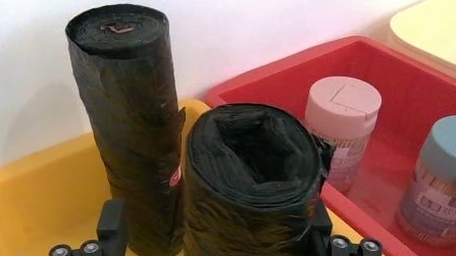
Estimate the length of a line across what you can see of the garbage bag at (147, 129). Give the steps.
True span ~ 4.8 cm
Opposite edges: (95, 139), (183, 123)
Span in the image = sqrt((183 - 95)**2 + (139 - 123)**2) = 89 px
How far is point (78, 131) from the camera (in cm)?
26.0
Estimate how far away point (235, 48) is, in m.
0.31
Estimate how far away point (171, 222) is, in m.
0.26
